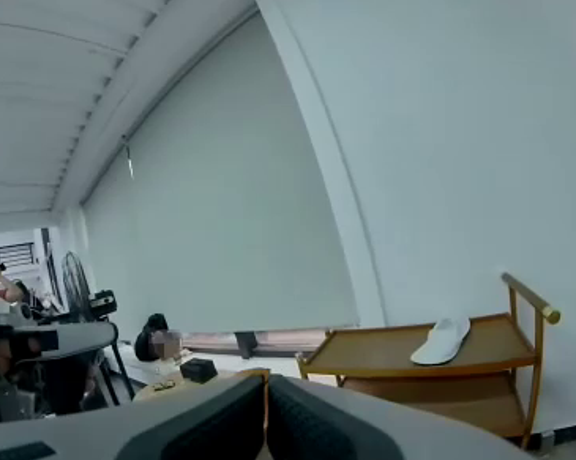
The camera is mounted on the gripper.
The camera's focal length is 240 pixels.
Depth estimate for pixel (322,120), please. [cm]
91.2 cm

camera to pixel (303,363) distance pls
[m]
0.694 m

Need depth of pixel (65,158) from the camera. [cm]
220.1 cm

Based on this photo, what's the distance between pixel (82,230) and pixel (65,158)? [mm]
1063 mm

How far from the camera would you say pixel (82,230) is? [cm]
271.7 cm

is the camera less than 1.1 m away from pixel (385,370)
Yes

